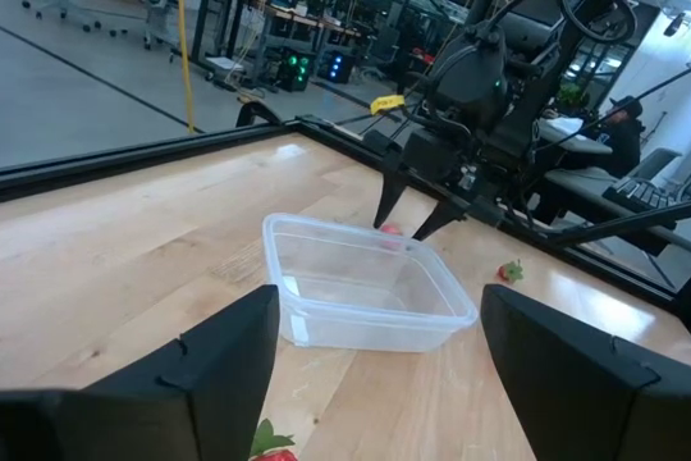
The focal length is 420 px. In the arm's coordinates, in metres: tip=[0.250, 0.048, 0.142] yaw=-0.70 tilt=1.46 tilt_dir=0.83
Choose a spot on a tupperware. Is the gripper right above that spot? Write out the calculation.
Tupperware: pixel (369, 288)
Spot straight below the gripper: below the picture
Gap right in the picture ≈ 0.067 m
Gap up in the picture ≈ 0.255 m
Picture right, in the arm's axes = (cos(yaw), sin(yaw)) = (cos(-0.70), sin(-0.70)) = (0.765, -0.644)
Picture up, in the arm's axes = (-sin(yaw), cos(yaw)) = (0.644, 0.765)
Move = gap right × picture right + gap up × picture up = 0.067 × (0.765, -0.644) + 0.255 × (0.644, 0.765) = (0.215, 0.152) m
Goal = tip + move = (0.250, 0.048) + (0.215, 0.152) = (0.465, 0.200) m
Length of the move = √(0.215² + 0.152²) = 0.263 m
Lined up (within 0.02 m)? 0.263 ≥ 0.02, so no
